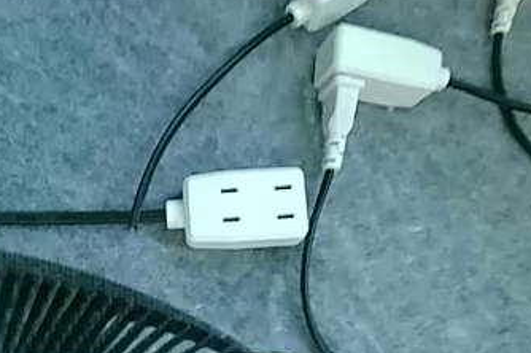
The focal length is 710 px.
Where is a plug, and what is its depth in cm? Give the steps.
Pixel: (251, 209)
Edges: (168, 214), (306, 204)
Size in the image = √((306 − 168)² + (214 − 204)²) = 138 px
Physical size ≈ 5.5 cm
Depth = focal length × physical size ÷ size in the image = 710 × 5.5 ÷ 138 = 28.3 cm
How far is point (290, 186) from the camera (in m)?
0.284
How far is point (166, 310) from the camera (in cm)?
14.5
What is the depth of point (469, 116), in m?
0.329
